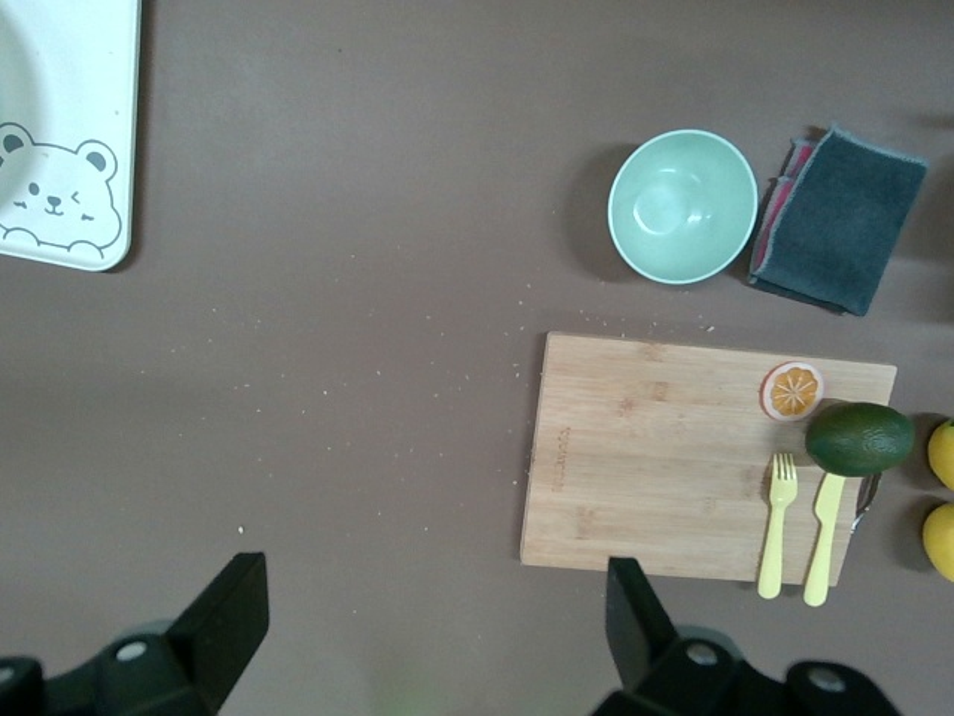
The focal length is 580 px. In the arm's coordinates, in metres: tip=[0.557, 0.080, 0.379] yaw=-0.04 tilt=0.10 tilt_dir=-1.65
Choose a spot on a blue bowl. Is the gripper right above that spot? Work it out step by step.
Blue bowl: pixel (683, 194)
Going straight down, the gripper lands at: (466, 336)
Gap right in the picture ≈ 0.186 m
Gap up in the picture ≈ 0.125 m
Picture right, in the arm's axes = (cos(yaw), sin(yaw)) = (cos(-0.04), sin(-0.04)) = (0.999, -0.040)
Picture up, in the arm's axes = (-sin(yaw), cos(yaw)) = (0.040, 0.999)
Move = gap right × picture right + gap up × picture up = 0.186 × (0.999, -0.040) + 0.125 × (0.040, 0.999) = (0.191, 0.117) m
Goal = tip + move = (0.557, 0.080) + (0.191, 0.117) = (0.748, 0.197) m
Distance to move = √(0.191² + 0.117²) = 0.224 m
Lined up (within 0.02 m)? 0.224 ≥ 0.02, so no
